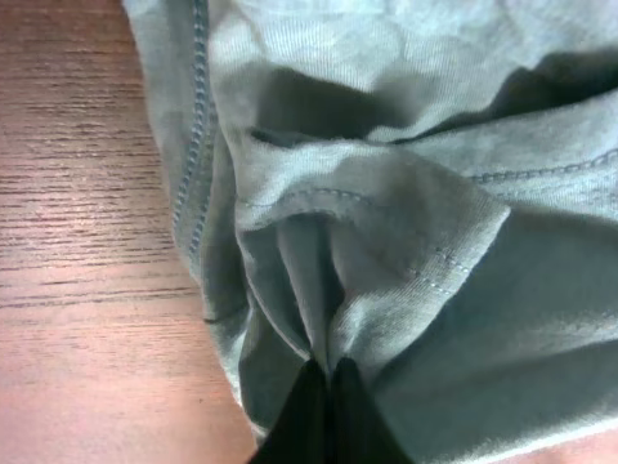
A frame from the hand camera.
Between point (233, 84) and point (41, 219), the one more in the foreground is point (233, 84).
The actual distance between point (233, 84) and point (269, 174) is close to 2.2 cm.
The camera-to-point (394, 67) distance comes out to 9.4 cm.
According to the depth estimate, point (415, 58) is 9.2 cm from the camera.
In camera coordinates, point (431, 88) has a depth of 9.6 cm.
